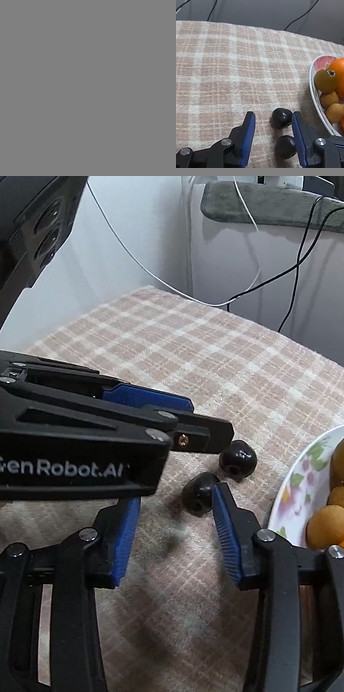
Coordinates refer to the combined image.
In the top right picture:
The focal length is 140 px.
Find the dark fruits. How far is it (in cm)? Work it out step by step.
Position in the image: (281, 118)
Opposite edges: (280, 129), (282, 107)
Apparent size = √((282 − 280)² + (129 − 107)²) = 22 px
Actual size ≈ 2.4 cm
Depth = focal length × actual size / apparent size = 140 × 2.4 / 22 = 15.3 cm
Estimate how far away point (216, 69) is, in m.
0.168
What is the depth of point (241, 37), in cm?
22.2
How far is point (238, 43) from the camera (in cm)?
20.9
